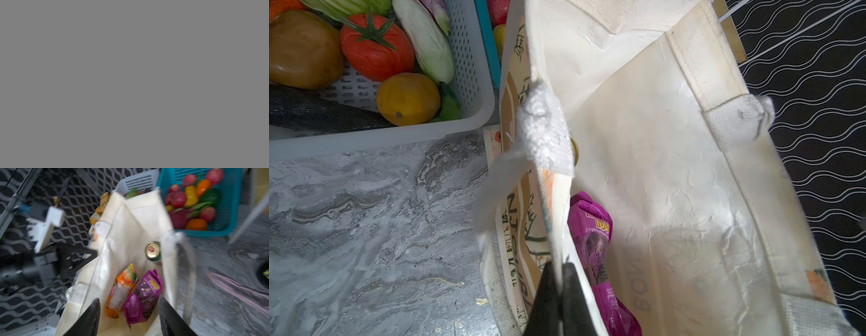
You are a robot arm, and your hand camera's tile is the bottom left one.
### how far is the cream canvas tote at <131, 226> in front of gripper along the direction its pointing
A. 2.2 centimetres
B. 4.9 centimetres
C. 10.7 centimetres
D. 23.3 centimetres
D

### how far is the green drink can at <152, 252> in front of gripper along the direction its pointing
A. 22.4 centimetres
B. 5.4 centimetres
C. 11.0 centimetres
A

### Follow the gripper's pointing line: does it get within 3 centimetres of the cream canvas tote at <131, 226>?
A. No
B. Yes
B

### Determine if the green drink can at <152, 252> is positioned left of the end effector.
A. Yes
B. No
B

